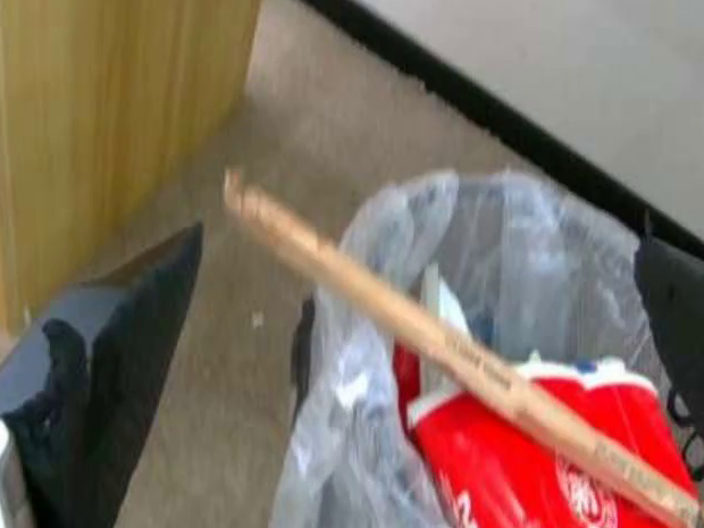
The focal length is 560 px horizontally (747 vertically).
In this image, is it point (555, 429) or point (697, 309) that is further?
point (555, 429)

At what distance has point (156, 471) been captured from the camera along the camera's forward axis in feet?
1.52

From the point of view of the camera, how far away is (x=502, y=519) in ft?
0.75

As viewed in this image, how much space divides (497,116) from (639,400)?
689 millimetres

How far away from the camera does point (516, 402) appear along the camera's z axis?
0.24 meters

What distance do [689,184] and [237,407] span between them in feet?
2.49

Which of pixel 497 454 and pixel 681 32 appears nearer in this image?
pixel 497 454

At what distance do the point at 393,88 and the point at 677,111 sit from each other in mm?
448

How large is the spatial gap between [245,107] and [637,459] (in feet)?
2.23

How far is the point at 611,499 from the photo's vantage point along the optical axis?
0.794 feet

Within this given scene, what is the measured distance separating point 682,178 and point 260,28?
2.354 ft

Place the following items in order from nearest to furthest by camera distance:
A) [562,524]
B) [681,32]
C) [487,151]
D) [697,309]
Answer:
[697,309] → [562,524] → [681,32] → [487,151]

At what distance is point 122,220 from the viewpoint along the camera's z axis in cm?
61.2

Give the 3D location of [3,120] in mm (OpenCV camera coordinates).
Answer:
(-256, -79, 417)

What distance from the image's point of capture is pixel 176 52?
1.996 ft

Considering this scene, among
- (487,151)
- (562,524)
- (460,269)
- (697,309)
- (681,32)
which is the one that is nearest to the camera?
(697,309)

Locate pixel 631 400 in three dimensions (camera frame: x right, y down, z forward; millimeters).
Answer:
(146, 53, 283)

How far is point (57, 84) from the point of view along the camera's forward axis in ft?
1.50

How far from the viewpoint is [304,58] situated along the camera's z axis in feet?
3.12

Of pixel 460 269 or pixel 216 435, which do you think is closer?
pixel 460 269

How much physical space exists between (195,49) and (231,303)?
0.748 feet

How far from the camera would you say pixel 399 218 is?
286mm

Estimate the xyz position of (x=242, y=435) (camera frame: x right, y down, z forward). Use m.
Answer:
(-0.099, 0.116, 0.508)
